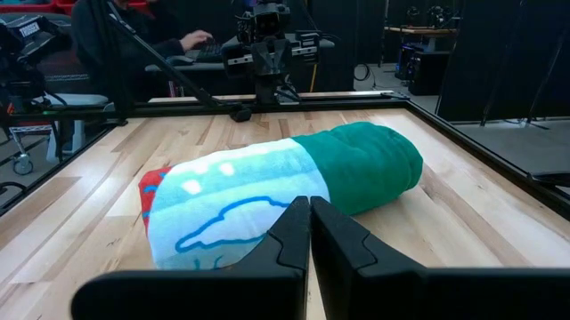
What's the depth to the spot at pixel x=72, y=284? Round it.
roughly 27 centimetres
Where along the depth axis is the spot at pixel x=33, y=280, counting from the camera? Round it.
roughly 28 centimetres
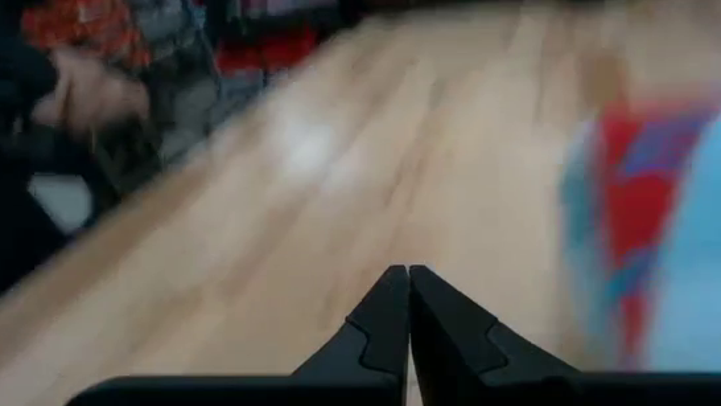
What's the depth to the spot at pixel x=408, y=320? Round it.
roughly 8 centimetres
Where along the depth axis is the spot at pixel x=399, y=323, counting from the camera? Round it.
roughly 7 centimetres
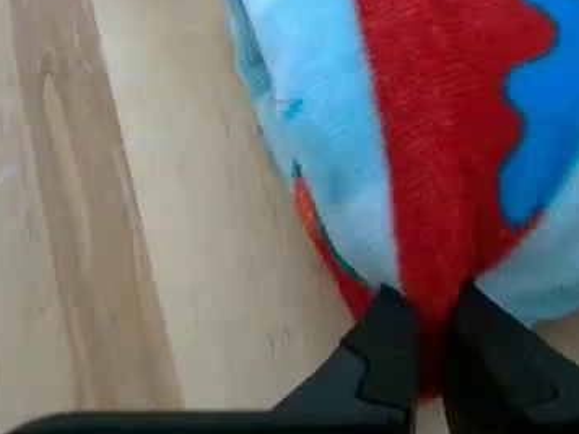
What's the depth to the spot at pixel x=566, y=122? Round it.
roughly 11 centimetres
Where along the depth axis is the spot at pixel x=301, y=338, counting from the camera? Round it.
roughly 15 centimetres
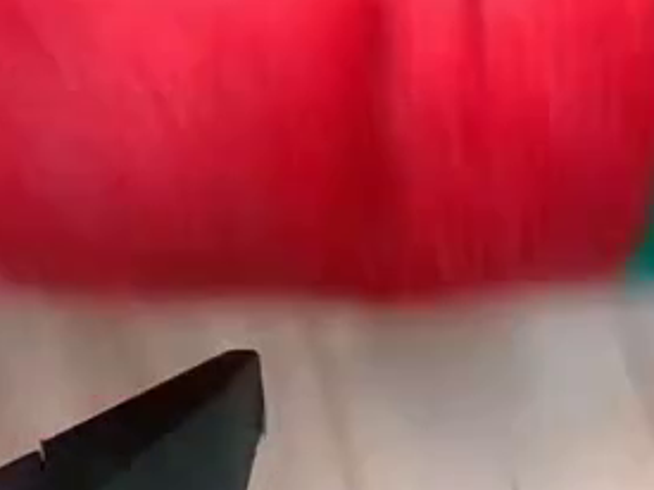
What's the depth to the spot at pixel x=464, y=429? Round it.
roughly 15 centimetres
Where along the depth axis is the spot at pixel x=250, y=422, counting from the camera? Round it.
roughly 10 centimetres
